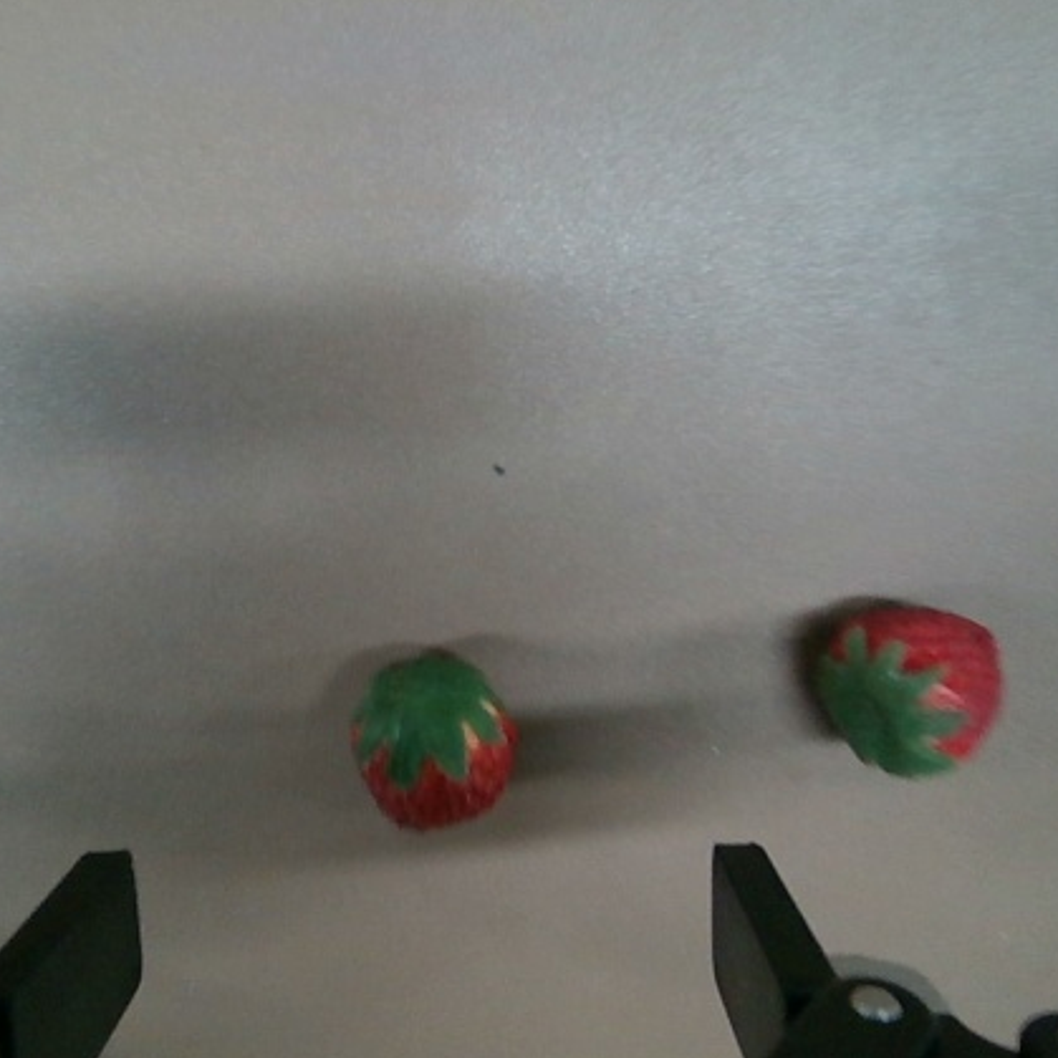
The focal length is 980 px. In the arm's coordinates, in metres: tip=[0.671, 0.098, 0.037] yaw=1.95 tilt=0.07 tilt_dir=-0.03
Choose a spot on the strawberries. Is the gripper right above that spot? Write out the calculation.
Strawberries: pixel (435, 741)
Going straight down, the gripper lands at: (432, 826)
Error right in the picture ≈ 0.001 m
Error up in the picture ≈ 0.016 m
Picture right, in the arm's axes = (cos(yaw), sin(yaw)) = (cos(1.95), sin(1.95)) = (-0.370, 0.929)
Picture up, in the arm's axes = (-sin(yaw), cos(yaw)) = (-0.929, -0.370)
Move = error right · picture right + error up · picture up = 0.001 · (-0.370, 0.929) + 0.016 · (-0.929, -0.370) = (-0.015, -0.005) m
New position = tip + move = (0.671, 0.098) + (-0.015, -0.005) = (0.656, 0.093) m
Length of the move = √((-0.015)² + (-0.005)²) = 0.016 m
Lined up (within 0.02 m)? 0.016 < 0.02, so yes
